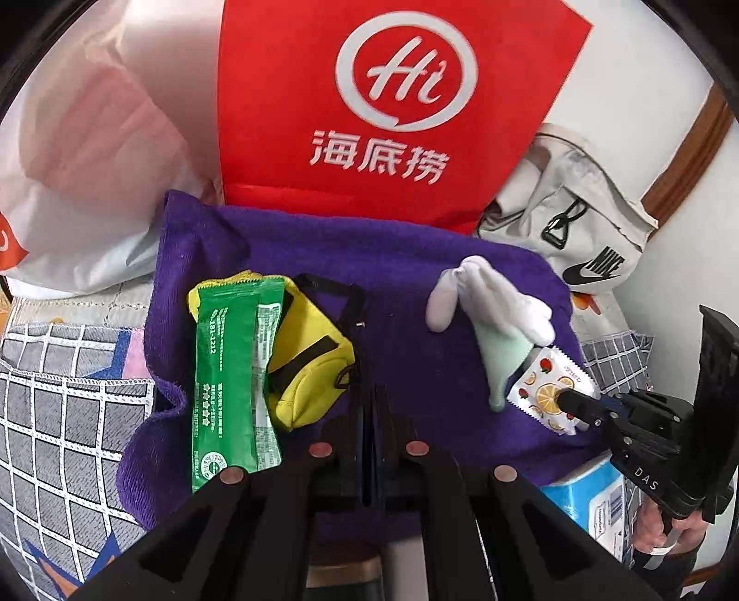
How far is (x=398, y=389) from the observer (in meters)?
0.19

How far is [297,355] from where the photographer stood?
16.2cm

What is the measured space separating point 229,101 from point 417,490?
20.9 centimetres

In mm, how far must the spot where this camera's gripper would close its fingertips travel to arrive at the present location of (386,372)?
62

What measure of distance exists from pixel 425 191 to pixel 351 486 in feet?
0.67

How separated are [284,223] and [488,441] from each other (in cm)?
22.0

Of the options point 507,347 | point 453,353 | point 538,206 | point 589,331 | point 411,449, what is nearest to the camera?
point 411,449

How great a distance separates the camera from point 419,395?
0.617 feet

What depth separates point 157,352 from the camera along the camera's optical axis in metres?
0.12

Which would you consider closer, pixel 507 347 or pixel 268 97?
pixel 268 97

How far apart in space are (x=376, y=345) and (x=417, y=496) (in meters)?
0.14

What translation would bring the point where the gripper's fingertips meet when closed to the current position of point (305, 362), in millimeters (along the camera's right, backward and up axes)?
(-32, -19, 13)

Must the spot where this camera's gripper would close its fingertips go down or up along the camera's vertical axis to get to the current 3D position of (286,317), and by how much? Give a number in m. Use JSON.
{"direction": "up", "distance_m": 0.037}

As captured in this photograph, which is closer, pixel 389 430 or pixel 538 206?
pixel 389 430

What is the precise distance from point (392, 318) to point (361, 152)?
0.12m

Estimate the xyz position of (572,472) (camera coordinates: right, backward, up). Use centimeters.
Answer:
(14.8, -14.0, -10.7)

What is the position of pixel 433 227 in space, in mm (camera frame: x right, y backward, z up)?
(59, -230, 81)

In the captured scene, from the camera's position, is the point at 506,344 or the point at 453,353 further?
the point at 453,353

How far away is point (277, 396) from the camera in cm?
13.6

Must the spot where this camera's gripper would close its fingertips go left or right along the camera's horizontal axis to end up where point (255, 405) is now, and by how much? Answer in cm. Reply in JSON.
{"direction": "left", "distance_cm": 5.3}

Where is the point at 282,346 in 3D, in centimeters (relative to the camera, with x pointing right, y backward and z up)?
(-4.9, -16.3, -1.5)

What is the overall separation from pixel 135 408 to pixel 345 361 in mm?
143

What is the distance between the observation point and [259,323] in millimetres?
146

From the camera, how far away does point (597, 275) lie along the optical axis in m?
0.28

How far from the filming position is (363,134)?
0.507 ft

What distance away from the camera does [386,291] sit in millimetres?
223

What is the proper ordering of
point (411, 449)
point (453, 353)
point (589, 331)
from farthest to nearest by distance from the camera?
point (589, 331)
point (453, 353)
point (411, 449)
